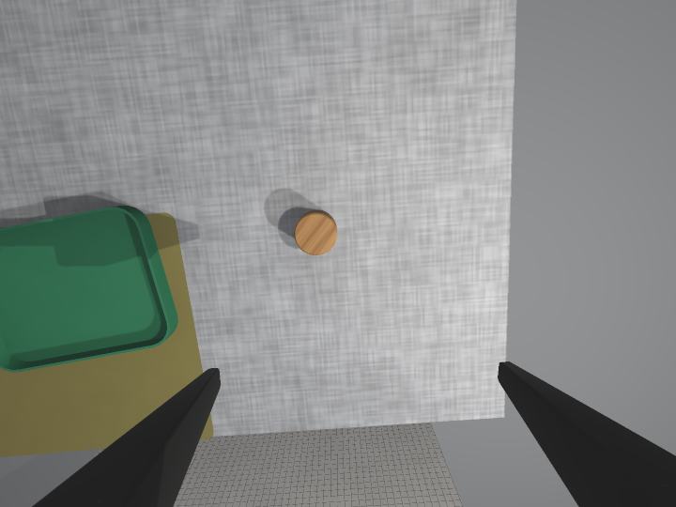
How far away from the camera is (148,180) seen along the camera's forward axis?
381mm

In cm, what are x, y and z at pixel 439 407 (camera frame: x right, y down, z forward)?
(12.1, 18.2, 43.9)

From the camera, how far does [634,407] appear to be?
1.282 m

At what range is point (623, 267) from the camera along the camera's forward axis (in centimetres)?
117.7

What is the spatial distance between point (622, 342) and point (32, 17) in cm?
160.5

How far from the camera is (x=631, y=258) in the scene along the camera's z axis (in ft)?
3.844

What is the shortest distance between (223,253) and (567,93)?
3.710 ft

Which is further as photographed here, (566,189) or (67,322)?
(566,189)

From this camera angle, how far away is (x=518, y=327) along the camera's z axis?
47.90 inches

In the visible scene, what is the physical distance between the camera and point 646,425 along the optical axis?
1298mm

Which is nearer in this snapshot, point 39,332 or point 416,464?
point 39,332

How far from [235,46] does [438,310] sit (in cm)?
34.2

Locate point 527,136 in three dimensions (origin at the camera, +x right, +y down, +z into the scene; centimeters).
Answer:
(55.8, -34.5, 109.2)

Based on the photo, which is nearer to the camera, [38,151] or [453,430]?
[38,151]

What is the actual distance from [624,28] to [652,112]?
0.249 m

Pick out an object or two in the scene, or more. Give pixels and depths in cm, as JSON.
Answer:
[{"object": "cylinder", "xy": [315, 232], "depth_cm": 35.9}, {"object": "tray", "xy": [82, 289], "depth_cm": 40.2}]

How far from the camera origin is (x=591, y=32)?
1.035m

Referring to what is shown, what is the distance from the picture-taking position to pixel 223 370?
1.399ft
